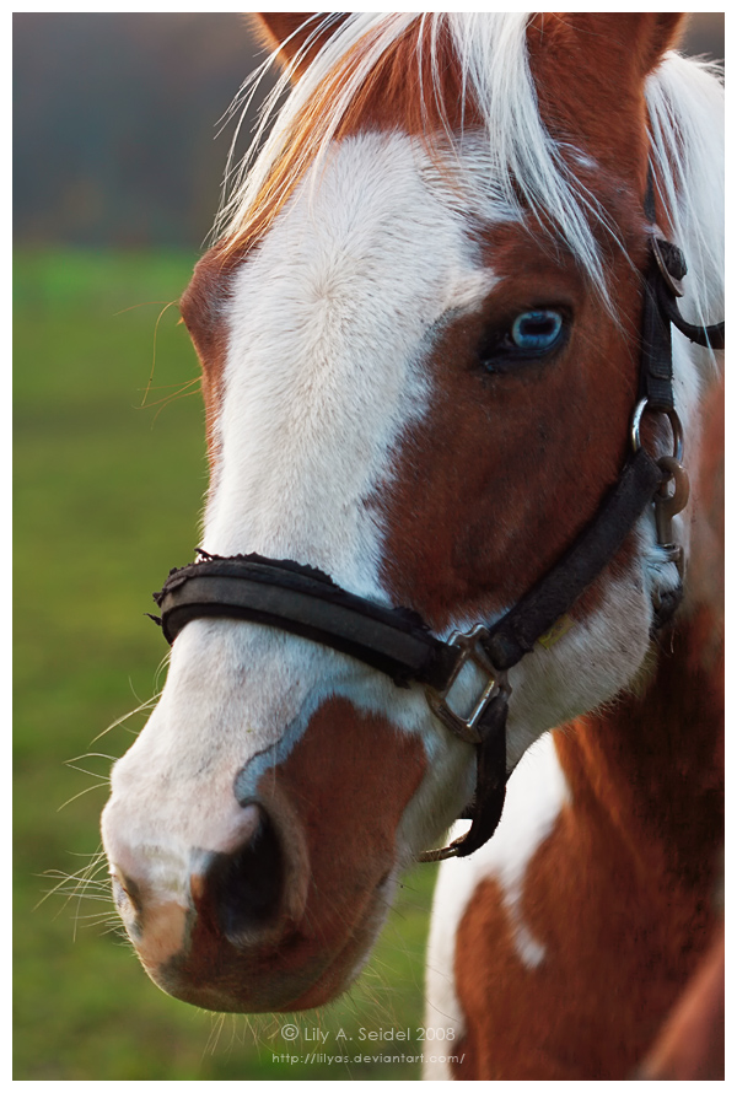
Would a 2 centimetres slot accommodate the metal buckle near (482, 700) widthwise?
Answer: No.
